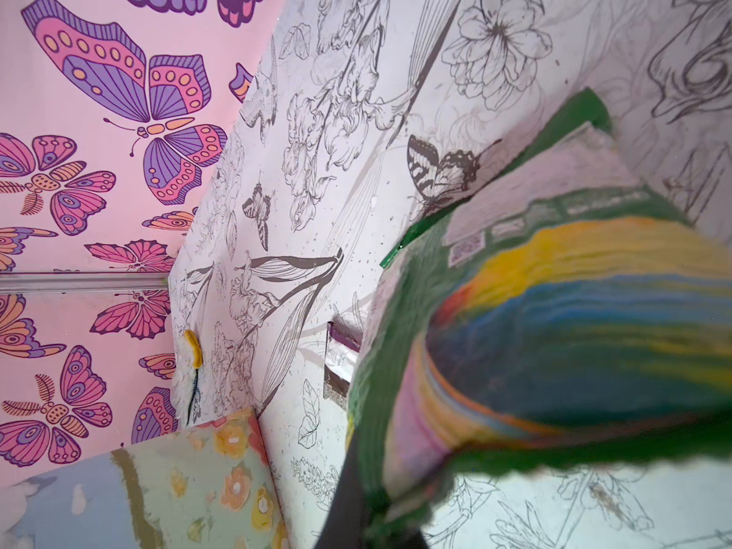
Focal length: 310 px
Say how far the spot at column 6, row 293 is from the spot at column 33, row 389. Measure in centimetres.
~19.9 centimeters
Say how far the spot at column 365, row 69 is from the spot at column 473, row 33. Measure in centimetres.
~9.4 centimeters
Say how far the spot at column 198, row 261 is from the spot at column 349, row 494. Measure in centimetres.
~60.5 centimeters
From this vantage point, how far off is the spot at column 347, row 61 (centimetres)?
~25.8 centimeters
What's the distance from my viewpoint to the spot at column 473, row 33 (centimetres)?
~17.5 centimeters
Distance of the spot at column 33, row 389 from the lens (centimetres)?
~61.9 centimeters
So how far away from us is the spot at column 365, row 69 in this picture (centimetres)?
~24.2 centimeters
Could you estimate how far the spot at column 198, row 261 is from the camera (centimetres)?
~58.4 centimeters
